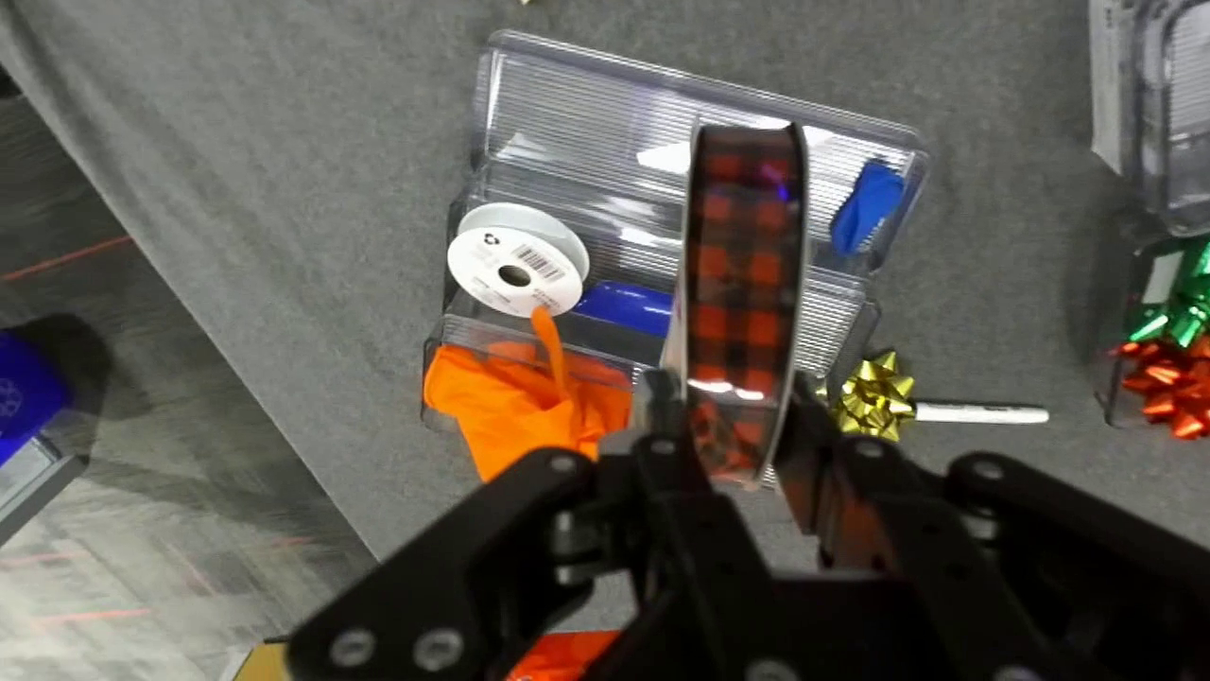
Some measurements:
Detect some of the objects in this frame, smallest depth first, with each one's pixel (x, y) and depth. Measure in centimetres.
- blue balloon: [878, 190]; 40.1 cm
- clear plastic container: [597, 143]; 42.7 cm
- gold gift bow: [874, 399]; 47.4 cm
- white marker: [925, 411]; 49.5 cm

